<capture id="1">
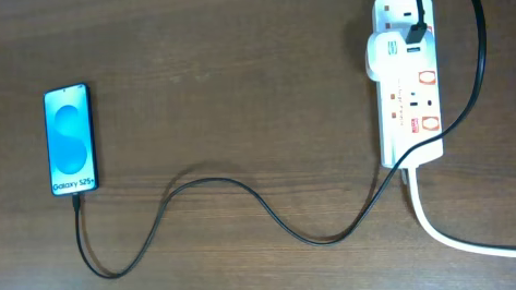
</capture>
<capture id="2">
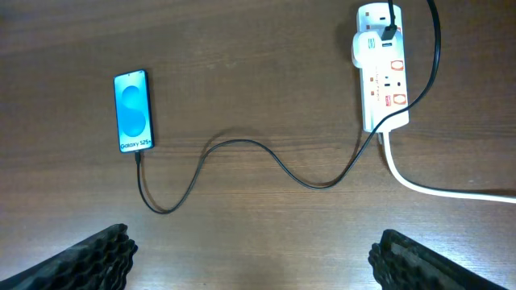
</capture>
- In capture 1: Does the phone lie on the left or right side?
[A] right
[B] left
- B
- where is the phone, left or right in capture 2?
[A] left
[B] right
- A
